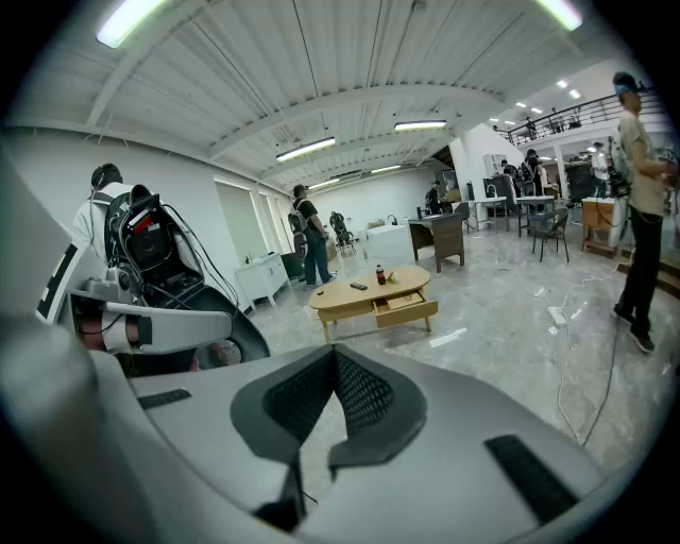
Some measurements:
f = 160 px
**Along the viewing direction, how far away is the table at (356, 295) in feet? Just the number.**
3.8

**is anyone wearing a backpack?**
yes, a few people have backpack-like gear on.

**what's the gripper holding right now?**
it doesn't look like it's holding anything.

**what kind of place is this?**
it's a big indoor workspace with white walls and a shiny grey floor.

